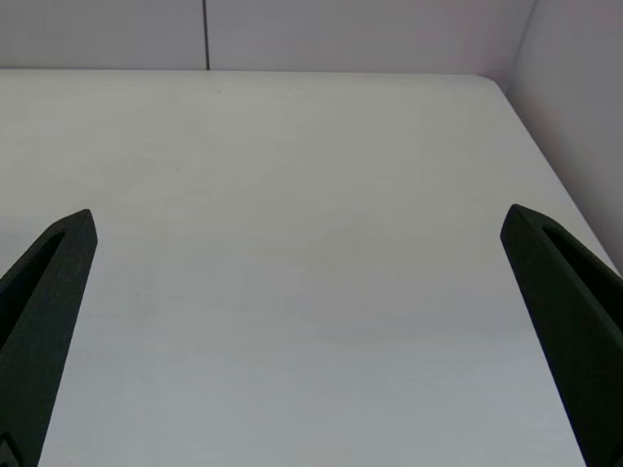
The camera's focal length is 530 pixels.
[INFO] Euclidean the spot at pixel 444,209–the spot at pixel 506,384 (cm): 18.7
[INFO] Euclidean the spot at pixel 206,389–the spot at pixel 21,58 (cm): 55.0
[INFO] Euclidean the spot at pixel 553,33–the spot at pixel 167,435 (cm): 57.2
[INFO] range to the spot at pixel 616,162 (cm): 49.8
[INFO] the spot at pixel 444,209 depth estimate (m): 0.503
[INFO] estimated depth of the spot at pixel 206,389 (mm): 333
